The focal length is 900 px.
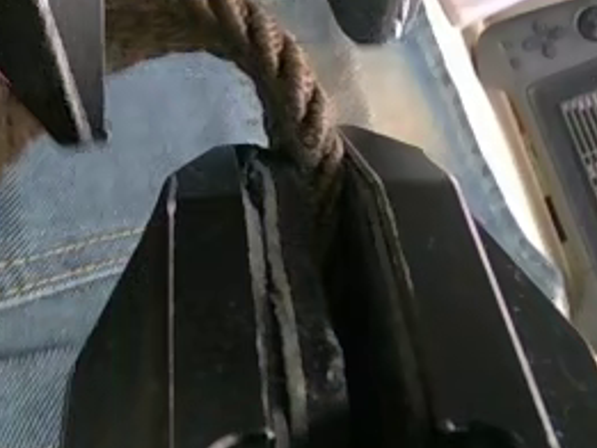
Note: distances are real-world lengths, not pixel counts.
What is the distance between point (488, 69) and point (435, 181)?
0.512m

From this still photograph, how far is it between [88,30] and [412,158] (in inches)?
1.28

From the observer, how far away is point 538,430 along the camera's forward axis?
6.1 centimetres

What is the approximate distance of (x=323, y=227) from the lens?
0.269 feet

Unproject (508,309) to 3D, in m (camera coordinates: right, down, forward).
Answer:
(0.015, 0.006, 0.068)

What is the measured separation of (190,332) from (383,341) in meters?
0.014

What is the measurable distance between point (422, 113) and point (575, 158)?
0.153 metres

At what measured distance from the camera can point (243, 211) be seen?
0.076 metres

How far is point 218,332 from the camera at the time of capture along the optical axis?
0.208 feet

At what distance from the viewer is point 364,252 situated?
75 mm

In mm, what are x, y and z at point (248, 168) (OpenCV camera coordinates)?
(-5, -5, 86)

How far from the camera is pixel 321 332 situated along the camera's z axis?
0.068 metres

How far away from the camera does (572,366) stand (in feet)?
0.218

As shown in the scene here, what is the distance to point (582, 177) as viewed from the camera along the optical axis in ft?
1.846

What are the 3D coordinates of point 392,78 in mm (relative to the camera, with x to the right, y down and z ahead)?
(44, -70, 436)

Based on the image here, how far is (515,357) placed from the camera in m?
0.065
